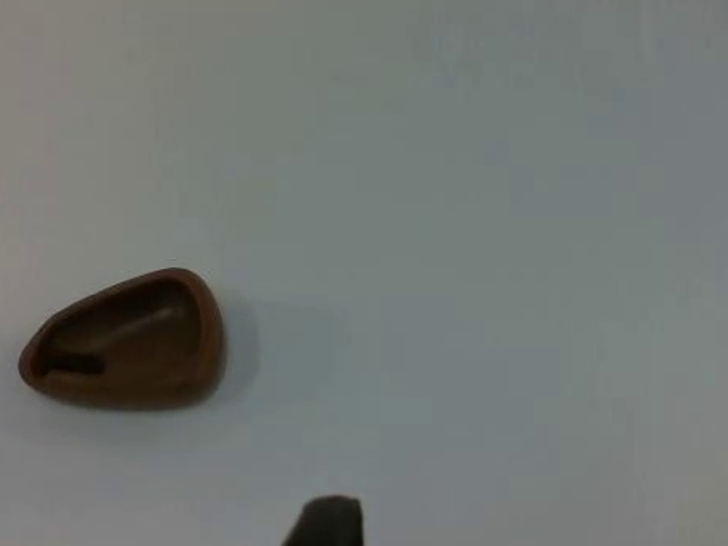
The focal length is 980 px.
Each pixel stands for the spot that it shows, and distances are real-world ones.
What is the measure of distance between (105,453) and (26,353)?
6.2 centimetres

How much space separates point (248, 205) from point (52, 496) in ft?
0.636

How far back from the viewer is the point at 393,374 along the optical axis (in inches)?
18.47

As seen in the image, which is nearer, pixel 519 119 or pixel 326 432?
pixel 326 432

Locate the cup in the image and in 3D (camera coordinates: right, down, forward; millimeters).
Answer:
(126,340), at (-116, 33, 484)

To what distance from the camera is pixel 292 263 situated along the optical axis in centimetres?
52.3

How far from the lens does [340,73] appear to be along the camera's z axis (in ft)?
2.073

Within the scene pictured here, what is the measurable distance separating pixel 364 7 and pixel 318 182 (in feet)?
0.579

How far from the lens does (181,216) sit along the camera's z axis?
554 mm

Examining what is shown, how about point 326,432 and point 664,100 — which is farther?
point 664,100

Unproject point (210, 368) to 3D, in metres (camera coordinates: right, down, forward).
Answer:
(-0.070, 0.044, 0.453)

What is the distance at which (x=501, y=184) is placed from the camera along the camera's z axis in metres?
0.553

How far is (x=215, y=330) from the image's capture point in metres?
0.462

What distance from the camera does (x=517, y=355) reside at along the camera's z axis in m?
0.472

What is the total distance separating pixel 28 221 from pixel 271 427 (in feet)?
0.672

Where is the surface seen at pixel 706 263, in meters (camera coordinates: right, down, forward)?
(0.177, -0.005, 0.503)

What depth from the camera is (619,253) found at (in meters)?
0.511

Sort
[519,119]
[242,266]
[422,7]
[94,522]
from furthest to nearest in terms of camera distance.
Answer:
1. [422,7]
2. [519,119]
3. [242,266]
4. [94,522]
